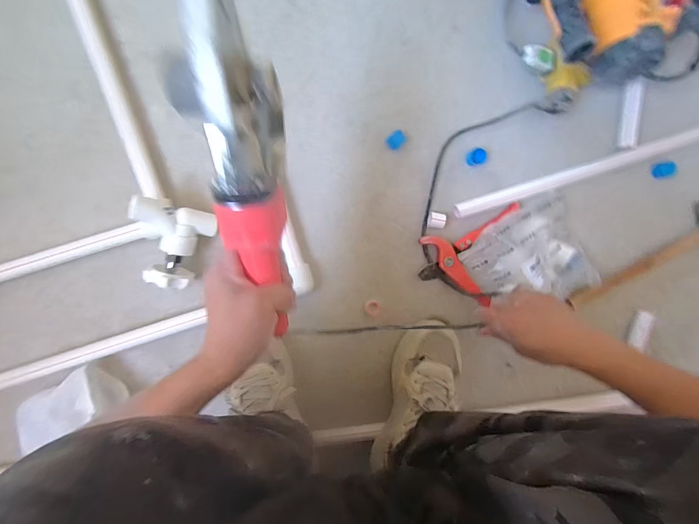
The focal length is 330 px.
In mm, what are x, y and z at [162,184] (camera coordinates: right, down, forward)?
(-285, -119, 504)

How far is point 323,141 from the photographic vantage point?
528 millimetres

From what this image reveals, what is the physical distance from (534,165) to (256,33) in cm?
48.6

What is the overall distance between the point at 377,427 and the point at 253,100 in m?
0.541

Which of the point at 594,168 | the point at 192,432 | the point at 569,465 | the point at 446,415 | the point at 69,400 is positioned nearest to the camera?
the point at 192,432

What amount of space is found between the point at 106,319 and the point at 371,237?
0.463 meters

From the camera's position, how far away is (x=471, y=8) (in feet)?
1.704

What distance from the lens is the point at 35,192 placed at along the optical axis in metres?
0.529

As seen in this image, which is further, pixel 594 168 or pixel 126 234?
pixel 594 168

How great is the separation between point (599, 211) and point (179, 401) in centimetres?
67.7

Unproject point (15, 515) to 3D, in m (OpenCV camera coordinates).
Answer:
(-0.104, 0.079, 0.103)

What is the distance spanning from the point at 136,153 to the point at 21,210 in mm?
229

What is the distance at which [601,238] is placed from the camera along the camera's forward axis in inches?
22.99

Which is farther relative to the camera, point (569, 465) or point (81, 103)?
point (81, 103)

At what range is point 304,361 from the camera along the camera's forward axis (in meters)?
0.571

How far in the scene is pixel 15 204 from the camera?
522 mm

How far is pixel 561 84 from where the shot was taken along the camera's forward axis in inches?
20.16

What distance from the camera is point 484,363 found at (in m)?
0.617

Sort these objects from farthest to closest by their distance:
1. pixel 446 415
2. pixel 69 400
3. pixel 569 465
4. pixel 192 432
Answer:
pixel 69 400 > pixel 446 415 > pixel 569 465 > pixel 192 432

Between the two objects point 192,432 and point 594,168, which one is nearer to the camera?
point 192,432

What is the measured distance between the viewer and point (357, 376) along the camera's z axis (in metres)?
0.595

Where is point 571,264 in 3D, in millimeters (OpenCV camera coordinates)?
(367, 5, 546)

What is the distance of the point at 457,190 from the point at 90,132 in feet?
1.974
